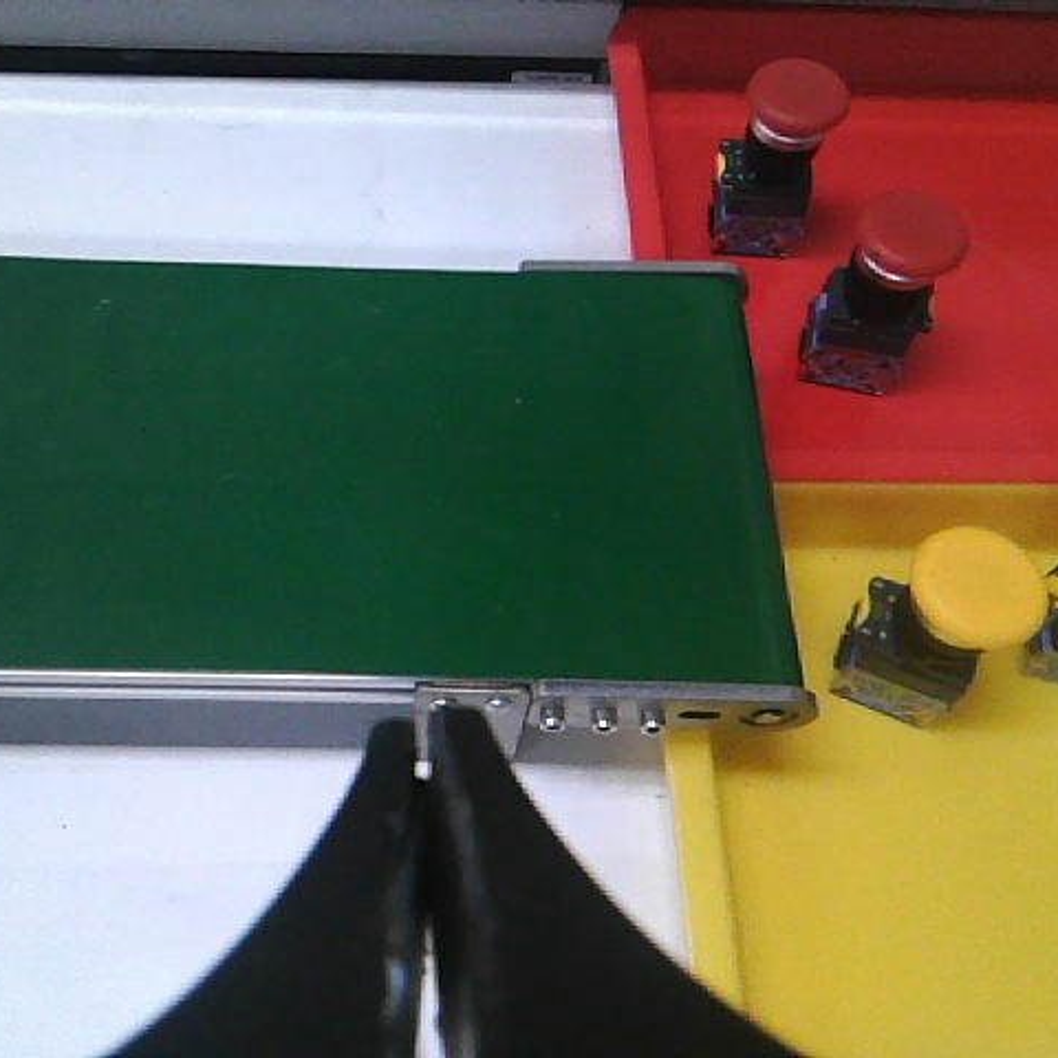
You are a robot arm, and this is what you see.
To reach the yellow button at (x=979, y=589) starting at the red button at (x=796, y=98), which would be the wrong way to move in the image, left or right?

left

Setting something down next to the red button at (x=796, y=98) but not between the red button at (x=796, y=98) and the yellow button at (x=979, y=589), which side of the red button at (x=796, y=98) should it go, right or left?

left

